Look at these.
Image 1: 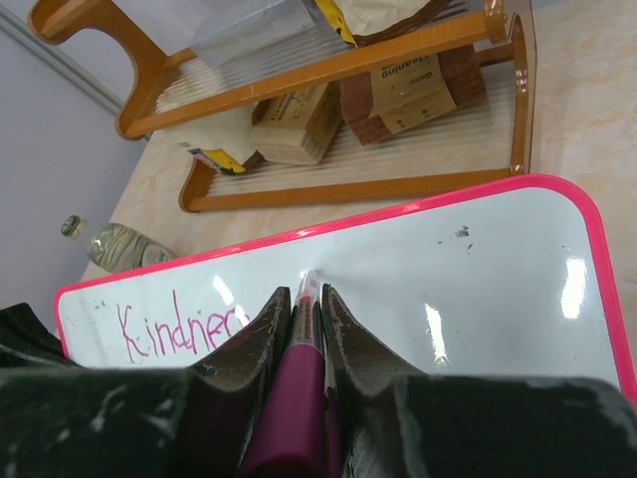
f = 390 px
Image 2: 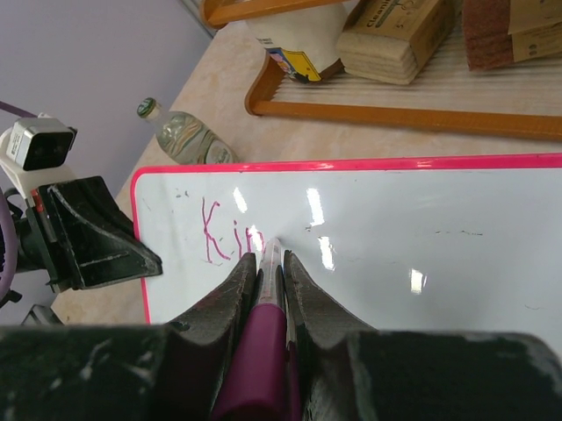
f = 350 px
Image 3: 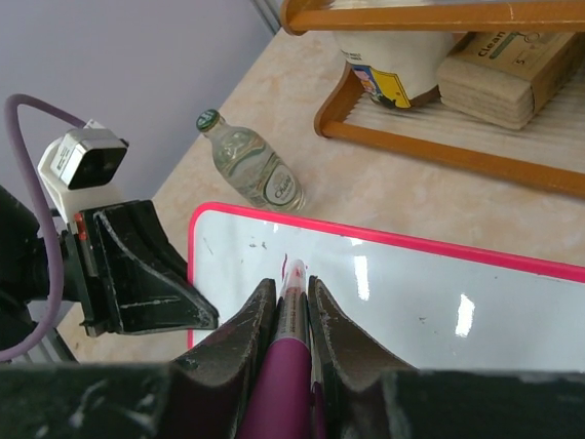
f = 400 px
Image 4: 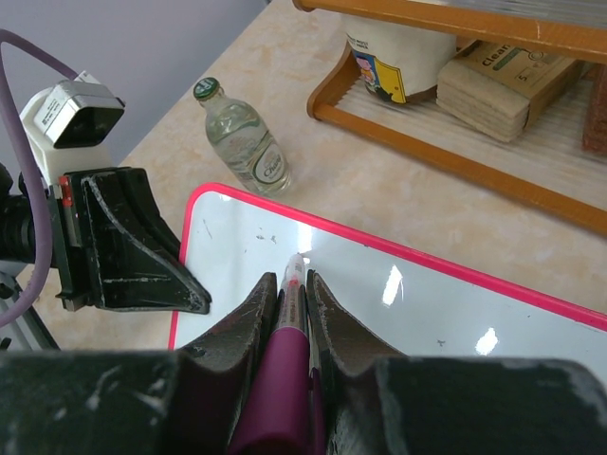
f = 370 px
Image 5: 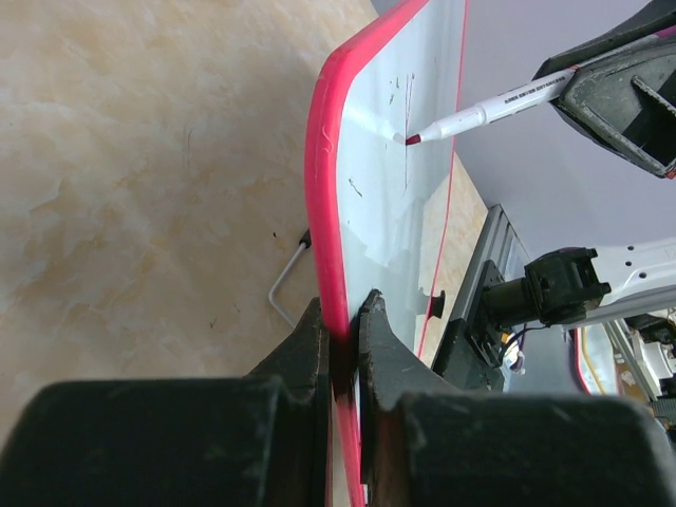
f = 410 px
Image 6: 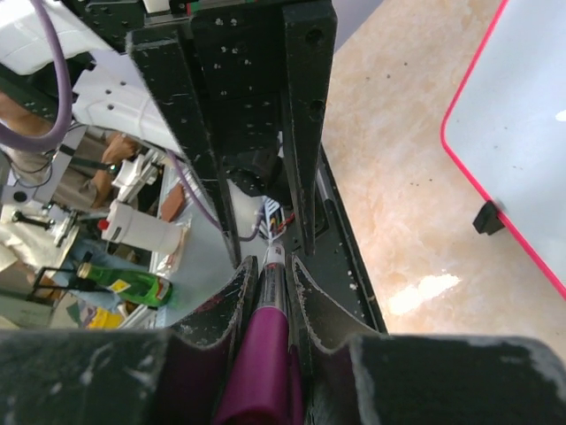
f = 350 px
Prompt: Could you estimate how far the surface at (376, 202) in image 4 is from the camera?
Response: That's 43.2 centimetres.

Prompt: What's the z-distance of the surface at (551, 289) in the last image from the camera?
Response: I'd say 26.0 centimetres.

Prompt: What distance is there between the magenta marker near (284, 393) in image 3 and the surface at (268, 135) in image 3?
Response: Around 58.9 centimetres, point to point.

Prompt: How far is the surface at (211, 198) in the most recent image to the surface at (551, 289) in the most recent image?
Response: Approximately 26.1 centimetres.

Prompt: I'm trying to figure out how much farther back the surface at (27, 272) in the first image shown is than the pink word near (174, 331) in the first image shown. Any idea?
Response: 43.8 centimetres, approximately.

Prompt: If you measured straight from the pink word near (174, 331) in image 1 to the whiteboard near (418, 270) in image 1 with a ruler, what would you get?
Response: Roughly 18.9 centimetres in a straight line.

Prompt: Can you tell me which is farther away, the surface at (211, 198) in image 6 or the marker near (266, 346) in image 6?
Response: The surface at (211, 198) in image 6 is the farther one.

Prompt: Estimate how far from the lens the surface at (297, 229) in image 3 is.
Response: I'd say 24.9 centimetres.

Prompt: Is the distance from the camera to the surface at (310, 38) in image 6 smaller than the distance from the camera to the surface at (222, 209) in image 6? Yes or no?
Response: Yes

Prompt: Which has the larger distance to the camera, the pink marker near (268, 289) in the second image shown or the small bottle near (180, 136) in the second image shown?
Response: I'd go with the small bottle.

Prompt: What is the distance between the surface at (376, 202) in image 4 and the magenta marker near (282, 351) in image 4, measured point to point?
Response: 36.3 centimetres or so.

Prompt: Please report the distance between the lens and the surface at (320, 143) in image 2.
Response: I'd say 46.7 centimetres.

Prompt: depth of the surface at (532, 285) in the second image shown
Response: Roughly 14.1 centimetres.

